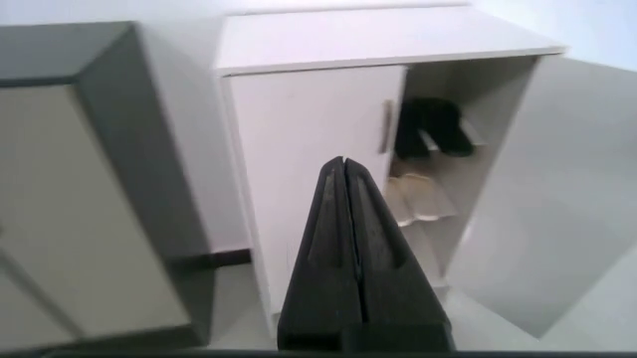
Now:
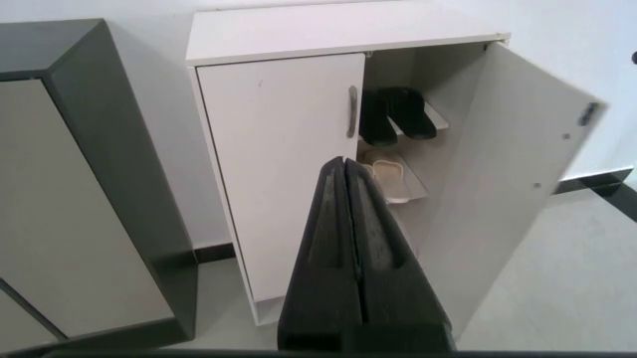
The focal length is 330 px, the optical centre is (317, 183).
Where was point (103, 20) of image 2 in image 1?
[132, 23]
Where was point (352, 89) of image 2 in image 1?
[387, 102]
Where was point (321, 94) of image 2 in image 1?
[355, 108]
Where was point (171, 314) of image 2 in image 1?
[187, 320]
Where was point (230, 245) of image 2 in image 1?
[248, 250]
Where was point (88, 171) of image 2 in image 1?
[111, 177]
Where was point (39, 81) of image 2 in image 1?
[66, 87]
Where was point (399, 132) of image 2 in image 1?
[432, 148]
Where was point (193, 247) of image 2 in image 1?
[212, 250]
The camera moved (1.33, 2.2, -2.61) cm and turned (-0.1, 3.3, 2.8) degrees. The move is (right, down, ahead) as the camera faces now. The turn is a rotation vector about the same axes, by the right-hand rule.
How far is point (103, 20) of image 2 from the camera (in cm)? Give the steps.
In image 1: (132, 23)
Lens distortion: small
Without the rotation = (132, 23) rotated by (0.1, -3.3, -2.8) degrees = (98, 27)
Disparity in y = 27 - 20 = 7 px, too small to triangulate
Depth by eye ≈ 56.0 cm
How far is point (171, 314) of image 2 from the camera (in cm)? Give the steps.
In image 1: (187, 320)
Lens distortion: small
Without the rotation = (187, 320) rotated by (0.1, -3.3, -2.8) degrees = (172, 329)
Disparity in y = 329 - 314 = 15 px
Pixels from centre = 329 - 183 = 146 px
Depth = (focal length * move down - pixels from centre * move ahead) / disparity = (330 * 2.2 - 146 * (-2.61)) / 15 = (726 - (-381.06)) / 15 = 1107.06 / 15 = 73.8 cm
